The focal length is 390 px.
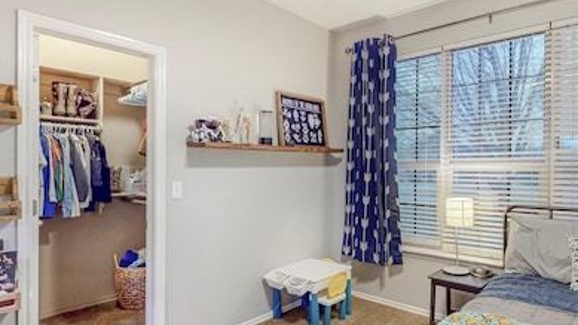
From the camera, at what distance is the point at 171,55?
2712 millimetres

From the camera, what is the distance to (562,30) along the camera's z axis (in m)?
2.52

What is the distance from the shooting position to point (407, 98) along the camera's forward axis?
11.2 feet

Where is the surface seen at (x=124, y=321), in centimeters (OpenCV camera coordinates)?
(-130, 129, 326)

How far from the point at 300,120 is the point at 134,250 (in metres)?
2.03

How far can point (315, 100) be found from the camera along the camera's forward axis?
3691mm

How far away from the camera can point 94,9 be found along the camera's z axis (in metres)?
2.41

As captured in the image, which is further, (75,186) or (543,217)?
(75,186)

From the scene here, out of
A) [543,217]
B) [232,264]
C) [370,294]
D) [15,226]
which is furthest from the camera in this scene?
[370,294]

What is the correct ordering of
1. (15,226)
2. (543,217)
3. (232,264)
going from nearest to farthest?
(15,226), (543,217), (232,264)

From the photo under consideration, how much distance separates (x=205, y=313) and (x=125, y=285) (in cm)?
104

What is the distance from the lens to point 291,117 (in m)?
3.44

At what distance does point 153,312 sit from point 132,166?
1.73m

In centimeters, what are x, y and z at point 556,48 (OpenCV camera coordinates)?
(186, -79, 254)

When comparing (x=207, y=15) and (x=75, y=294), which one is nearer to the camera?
(x=207, y=15)

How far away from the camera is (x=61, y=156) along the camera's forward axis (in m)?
3.23

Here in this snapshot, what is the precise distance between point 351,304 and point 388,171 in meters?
1.24

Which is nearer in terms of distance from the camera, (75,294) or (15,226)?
(15,226)

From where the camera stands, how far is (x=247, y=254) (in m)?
3.11

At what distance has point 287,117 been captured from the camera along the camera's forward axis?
11.2 feet

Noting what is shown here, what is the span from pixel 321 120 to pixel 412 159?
93cm

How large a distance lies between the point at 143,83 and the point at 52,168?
3.26 ft

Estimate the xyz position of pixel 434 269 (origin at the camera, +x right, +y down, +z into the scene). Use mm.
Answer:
(1236, 903, 3092)
